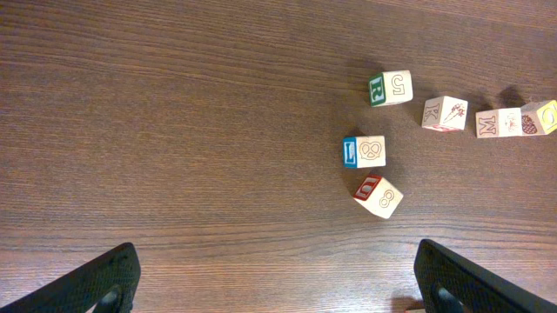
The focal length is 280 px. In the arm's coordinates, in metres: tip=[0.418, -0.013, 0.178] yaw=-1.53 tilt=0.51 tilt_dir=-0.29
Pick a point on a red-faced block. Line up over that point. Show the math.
Red-faced block: at (378, 196)
Going straight down, the gripper lands at: (243, 195)
Gap right in the picture ≈ 0.128 m
Gap up in the picture ≈ 0.001 m
Picture right, in the arm's axes = (cos(yaw), sin(yaw)) = (cos(-1.53), sin(-1.53)) = (0.041, -0.999)
Picture up, in the arm's axes = (-sin(yaw), cos(yaw)) = (0.999, 0.041)
Move = gap right * picture right + gap up * picture up = 0.128 * (0.041, -0.999) + 0.001 * (0.999, 0.041) = (0.006, -0.128) m
Target = tip + move = (0.418, -0.013) + (0.006, -0.128) = (0.424, -0.141) m
Length of the move = sqrt(0.006^2 + (-0.128)^2) = 0.128 m
Lined up already (within 0.02 m)? 0.128 >= 0.02, so no
